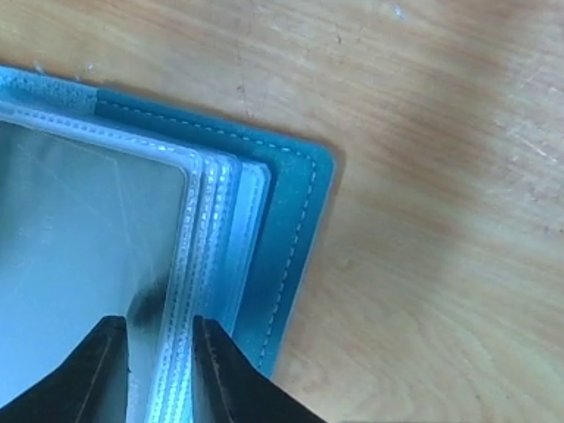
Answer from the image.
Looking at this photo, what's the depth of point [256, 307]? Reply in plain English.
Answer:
Point [256, 307] lies at roughly 15.3 centimetres from the camera.
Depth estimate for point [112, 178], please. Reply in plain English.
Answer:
Relative to the camera, point [112, 178] sits at a depth of 14.1 centimetres.
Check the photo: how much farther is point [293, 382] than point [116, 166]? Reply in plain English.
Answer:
In this image, point [293, 382] is behind point [116, 166] by roughly 2.2 centimetres.
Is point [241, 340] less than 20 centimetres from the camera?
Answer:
yes
